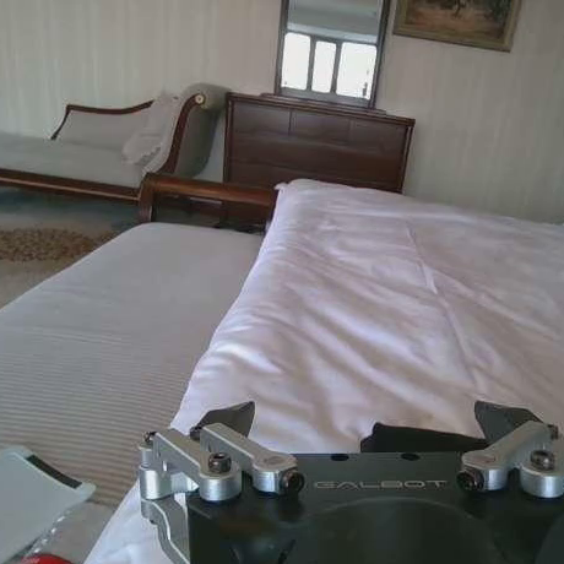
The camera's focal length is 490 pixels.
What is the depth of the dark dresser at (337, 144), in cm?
301.2
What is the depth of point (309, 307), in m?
0.68
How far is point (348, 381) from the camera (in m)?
0.51
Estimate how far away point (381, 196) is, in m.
1.49
